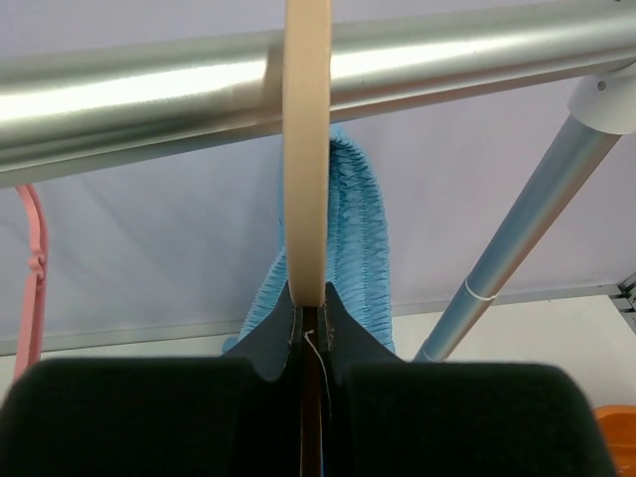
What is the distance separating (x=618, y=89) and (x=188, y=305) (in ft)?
1.768

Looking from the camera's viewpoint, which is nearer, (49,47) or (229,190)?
(49,47)

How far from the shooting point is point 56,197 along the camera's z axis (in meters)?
0.370

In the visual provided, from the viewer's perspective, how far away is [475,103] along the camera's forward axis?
363mm

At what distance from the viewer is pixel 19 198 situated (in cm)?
36.1

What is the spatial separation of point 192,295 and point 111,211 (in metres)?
0.184

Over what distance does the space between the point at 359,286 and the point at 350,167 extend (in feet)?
0.219

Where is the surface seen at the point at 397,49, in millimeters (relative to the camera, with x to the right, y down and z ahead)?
(17, -41, 83)

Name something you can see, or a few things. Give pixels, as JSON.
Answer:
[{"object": "wooden hanger", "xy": [305, 149]}]

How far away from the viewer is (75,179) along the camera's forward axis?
357 millimetres

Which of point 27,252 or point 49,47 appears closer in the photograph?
point 49,47

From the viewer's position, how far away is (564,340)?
0.632 m

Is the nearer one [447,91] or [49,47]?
[447,91]

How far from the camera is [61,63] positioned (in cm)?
6.2

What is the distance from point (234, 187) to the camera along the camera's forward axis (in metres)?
0.398

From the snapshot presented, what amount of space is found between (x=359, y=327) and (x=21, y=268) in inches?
19.43

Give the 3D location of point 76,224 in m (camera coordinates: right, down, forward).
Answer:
(-0.255, -0.019, 0.402)

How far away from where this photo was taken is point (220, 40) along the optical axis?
7.2 centimetres
